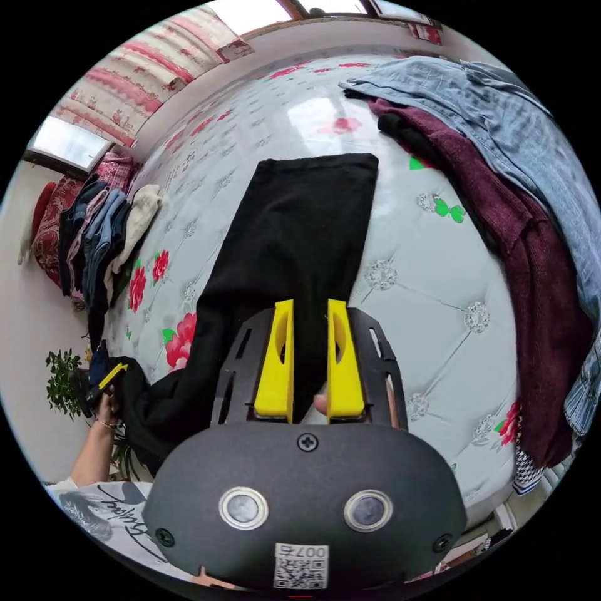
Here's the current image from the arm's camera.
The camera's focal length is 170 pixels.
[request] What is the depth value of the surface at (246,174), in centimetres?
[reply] 26.8 centimetres
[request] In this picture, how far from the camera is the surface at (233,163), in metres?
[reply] 0.291 metres
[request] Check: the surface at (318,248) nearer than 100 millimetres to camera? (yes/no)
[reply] no
